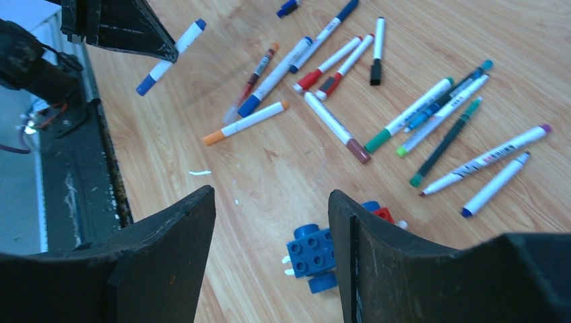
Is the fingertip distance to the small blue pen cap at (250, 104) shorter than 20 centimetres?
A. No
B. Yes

A. No

